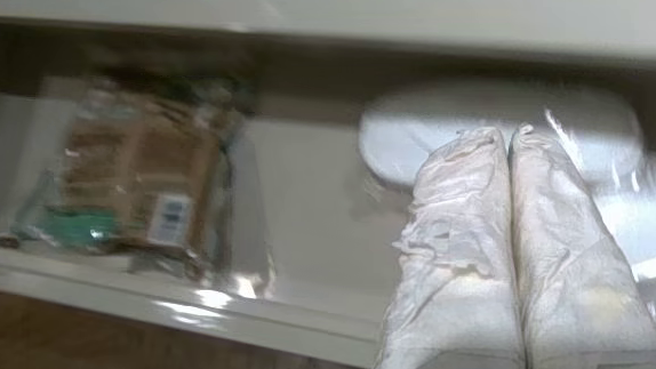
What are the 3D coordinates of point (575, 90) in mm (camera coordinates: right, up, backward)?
(227, 87, -652)

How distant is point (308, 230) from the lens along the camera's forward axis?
2.570 feet

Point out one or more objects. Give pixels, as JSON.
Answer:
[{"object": "slippers", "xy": [508, 115]}]

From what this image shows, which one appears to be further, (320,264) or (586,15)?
(320,264)

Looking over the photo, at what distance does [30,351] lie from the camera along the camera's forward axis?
1.388 m

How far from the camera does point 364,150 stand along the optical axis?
734 millimetres

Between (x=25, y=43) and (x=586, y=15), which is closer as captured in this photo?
(x=586, y=15)

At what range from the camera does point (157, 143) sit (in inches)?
31.78

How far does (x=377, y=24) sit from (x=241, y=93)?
309mm

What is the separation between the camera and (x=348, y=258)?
0.755 metres

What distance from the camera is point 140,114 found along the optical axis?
2.758ft

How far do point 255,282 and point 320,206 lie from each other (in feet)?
0.348

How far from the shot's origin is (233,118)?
2.731ft

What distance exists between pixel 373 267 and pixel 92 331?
30.31 inches

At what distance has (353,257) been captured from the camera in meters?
0.751

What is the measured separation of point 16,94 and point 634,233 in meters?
0.782

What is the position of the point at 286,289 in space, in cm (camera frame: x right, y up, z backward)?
(-4.0, -10.8, -77.7)
